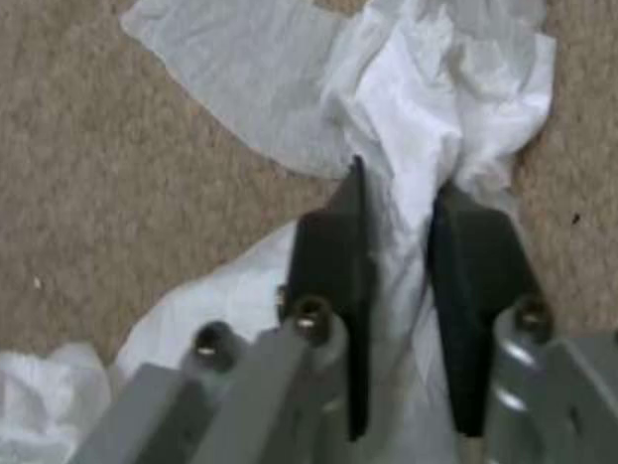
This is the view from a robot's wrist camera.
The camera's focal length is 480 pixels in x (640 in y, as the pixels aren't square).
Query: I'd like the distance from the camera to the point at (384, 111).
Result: 4.9 inches.
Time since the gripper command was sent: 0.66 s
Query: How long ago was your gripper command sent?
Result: 0.66 s ago
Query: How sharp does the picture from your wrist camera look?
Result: It is rather soft and blurry, especially around the gripper.
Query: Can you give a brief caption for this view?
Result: Gripper fingers around crumpled white tissue on carpet
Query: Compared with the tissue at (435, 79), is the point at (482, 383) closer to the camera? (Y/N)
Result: Y.
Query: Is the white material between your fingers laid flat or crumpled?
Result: Crumpled and bunched up
